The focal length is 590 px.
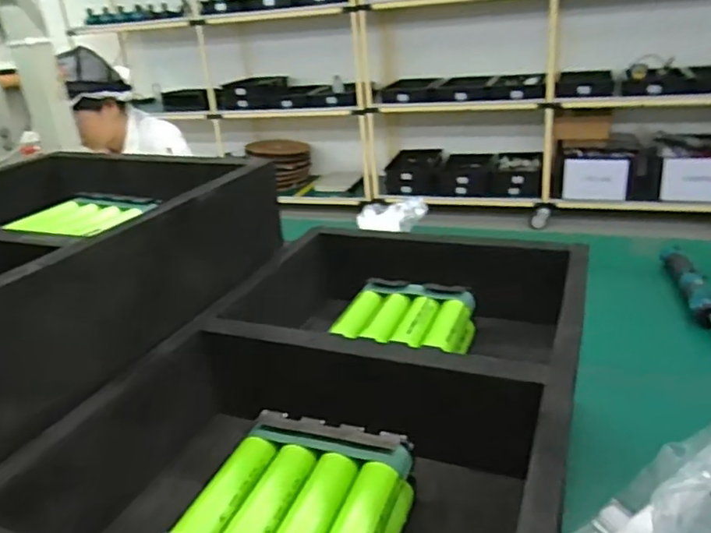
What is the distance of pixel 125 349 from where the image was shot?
20.68 inches

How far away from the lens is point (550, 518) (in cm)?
32.7

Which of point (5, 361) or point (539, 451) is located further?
point (5, 361)

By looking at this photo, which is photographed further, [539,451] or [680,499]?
[680,499]

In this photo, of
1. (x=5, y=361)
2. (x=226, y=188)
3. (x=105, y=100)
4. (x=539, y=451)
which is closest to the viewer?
(x=539, y=451)

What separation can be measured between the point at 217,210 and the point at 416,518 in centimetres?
35.8

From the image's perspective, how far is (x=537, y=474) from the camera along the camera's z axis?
0.362 metres

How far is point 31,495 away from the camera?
42.4 cm

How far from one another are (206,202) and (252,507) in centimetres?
31.2

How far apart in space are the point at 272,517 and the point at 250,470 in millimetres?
53

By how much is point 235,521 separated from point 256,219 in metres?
0.375

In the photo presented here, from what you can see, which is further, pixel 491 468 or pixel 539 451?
pixel 491 468

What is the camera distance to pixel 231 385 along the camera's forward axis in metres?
0.575

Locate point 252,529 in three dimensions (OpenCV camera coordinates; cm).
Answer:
(-6.9, 17.7, 39.9)

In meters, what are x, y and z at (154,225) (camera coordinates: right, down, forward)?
(-0.183, -0.037, 0.540)

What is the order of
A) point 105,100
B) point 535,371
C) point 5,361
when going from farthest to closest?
point 105,100
point 535,371
point 5,361

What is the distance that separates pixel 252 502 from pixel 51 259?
236 mm

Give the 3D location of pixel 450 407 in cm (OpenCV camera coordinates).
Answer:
(8.2, 12.2, 50.8)

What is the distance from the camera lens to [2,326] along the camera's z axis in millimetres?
413

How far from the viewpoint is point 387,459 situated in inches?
17.38

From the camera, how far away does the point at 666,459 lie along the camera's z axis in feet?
2.080

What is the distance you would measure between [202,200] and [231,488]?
11.41 inches

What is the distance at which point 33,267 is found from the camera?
17.22 inches
